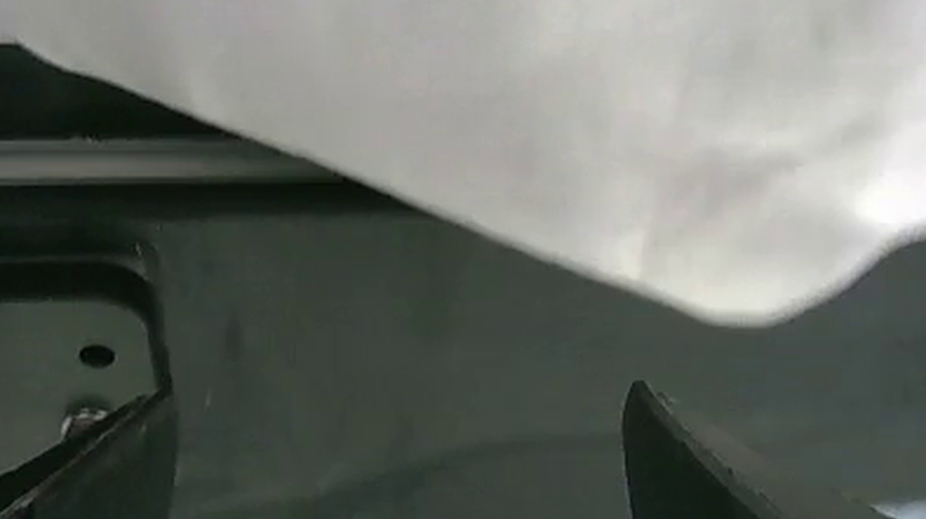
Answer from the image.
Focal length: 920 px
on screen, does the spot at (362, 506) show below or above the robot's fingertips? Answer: In the image, the spot at (362, 506) is below the robot's fingertips.
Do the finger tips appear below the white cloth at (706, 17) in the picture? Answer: Yes.
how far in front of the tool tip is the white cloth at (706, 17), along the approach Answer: Still 47mm.
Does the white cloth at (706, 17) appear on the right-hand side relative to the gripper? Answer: yes
